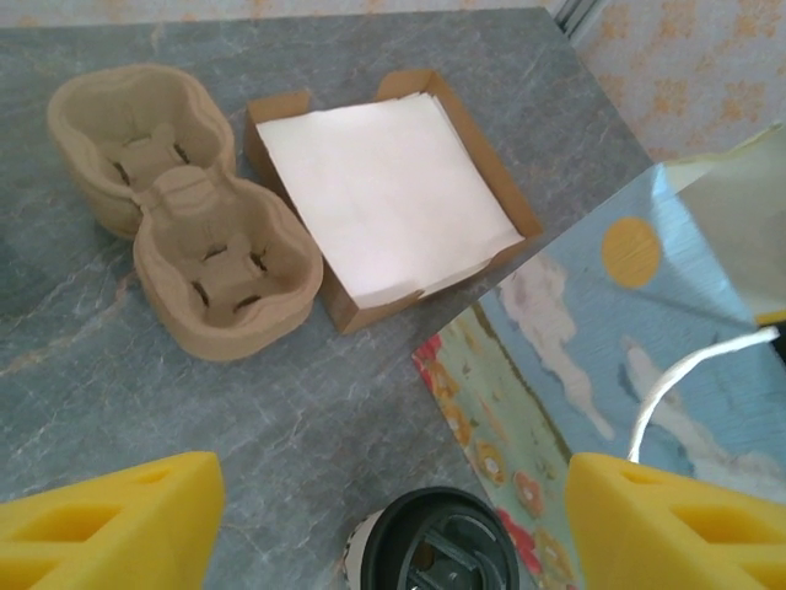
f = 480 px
Tell me how far the end effector's fingertips are from the brown pulp cup carrier at [227, 263]. -> The straight-line distance between the gripper tips and the brown pulp cup carrier at [227, 263] is 0.286 metres.
Can you tell me the distance from the gripper's fingers to the black lid at [437, 540]? -> The black lid at [437, 540] sits 0.183 metres from the gripper's fingertips.
